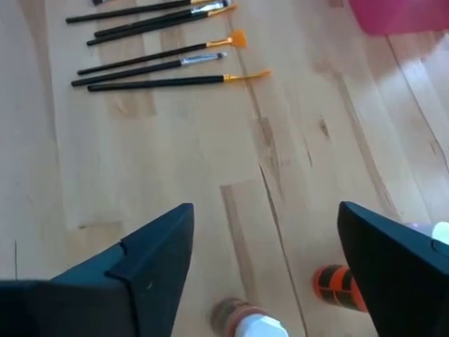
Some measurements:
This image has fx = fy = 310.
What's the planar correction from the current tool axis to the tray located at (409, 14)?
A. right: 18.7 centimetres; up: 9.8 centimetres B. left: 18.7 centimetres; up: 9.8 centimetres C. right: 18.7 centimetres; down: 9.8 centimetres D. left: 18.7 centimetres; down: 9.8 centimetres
A
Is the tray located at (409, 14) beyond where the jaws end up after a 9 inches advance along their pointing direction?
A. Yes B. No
A
